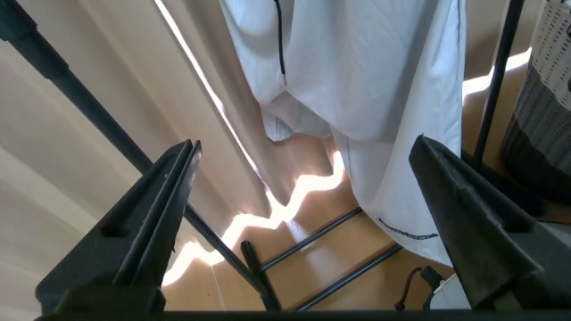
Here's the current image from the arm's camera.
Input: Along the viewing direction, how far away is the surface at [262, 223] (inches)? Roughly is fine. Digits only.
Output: 37
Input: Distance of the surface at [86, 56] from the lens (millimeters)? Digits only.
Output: 490
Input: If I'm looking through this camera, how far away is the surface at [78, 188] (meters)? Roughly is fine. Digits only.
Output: 0.62
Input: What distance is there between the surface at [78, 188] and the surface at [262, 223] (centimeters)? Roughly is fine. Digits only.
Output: 51
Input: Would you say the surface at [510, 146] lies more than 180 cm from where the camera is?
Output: no
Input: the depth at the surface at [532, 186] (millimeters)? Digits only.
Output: 758
